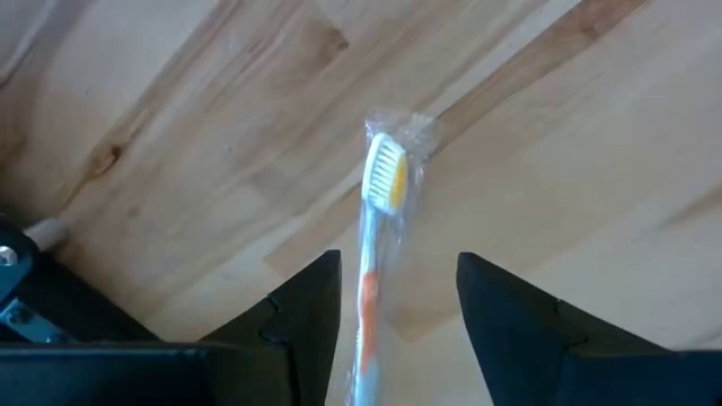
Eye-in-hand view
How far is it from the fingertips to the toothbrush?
5 cm
